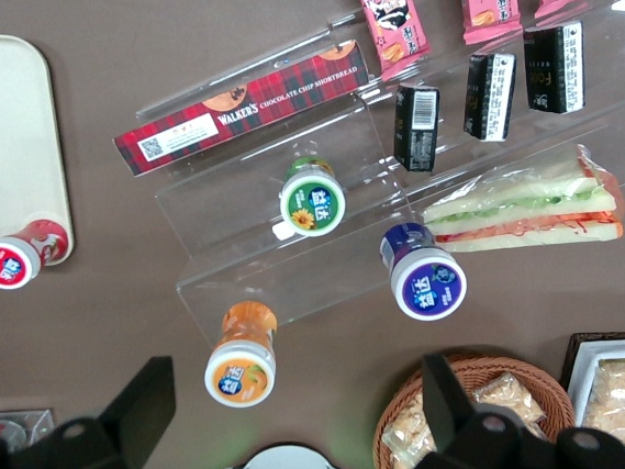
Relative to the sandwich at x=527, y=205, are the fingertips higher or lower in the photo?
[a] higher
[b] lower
[b] lower
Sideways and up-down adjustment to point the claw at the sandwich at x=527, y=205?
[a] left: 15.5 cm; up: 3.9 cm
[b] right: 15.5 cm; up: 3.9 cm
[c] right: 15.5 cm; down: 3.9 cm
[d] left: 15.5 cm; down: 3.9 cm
[b] right: 15.5 cm; up: 3.9 cm
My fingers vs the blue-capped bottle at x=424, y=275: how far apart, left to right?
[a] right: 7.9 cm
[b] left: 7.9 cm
[a] right: 7.9 cm
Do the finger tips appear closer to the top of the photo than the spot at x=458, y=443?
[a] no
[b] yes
[b] yes
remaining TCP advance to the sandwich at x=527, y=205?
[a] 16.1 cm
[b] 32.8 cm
[a] 16.1 cm
